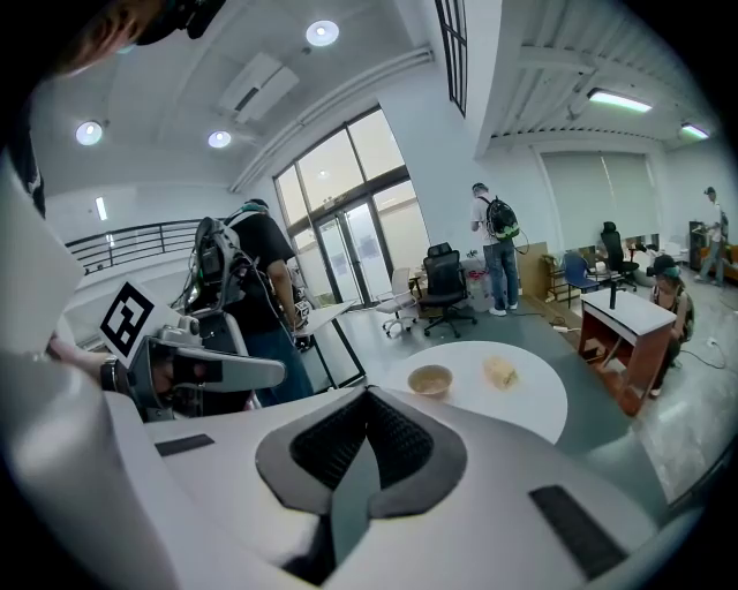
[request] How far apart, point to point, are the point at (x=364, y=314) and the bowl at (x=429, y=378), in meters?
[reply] The bowl at (x=429, y=378) lies at a distance from the point at (x=364, y=314) of about 3.305 m.
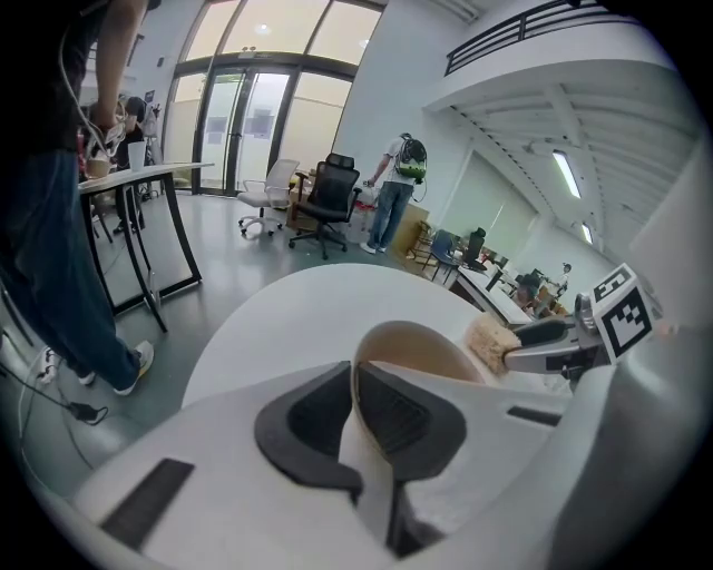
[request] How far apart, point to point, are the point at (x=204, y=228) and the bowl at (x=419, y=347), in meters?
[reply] The bowl at (x=419, y=347) lies at a distance from the point at (x=204, y=228) of about 2.303 m.
